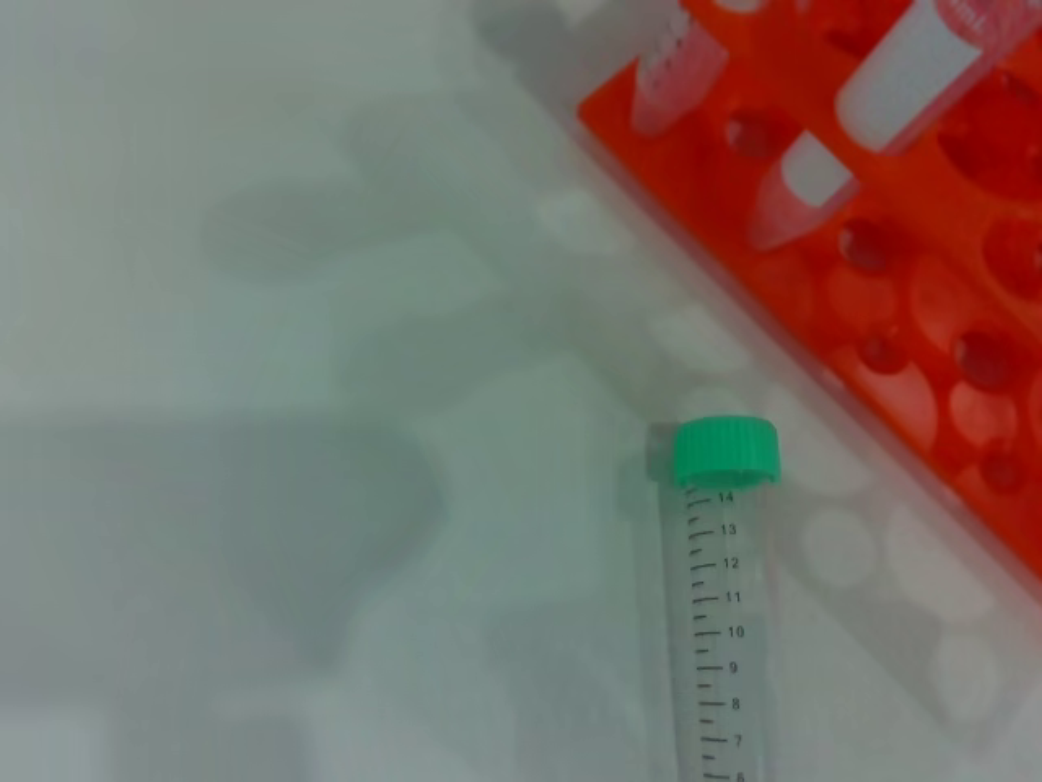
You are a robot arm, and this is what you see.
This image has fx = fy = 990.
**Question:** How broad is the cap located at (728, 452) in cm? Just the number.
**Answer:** 1.9

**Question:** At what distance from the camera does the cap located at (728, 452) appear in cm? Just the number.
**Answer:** 18.2

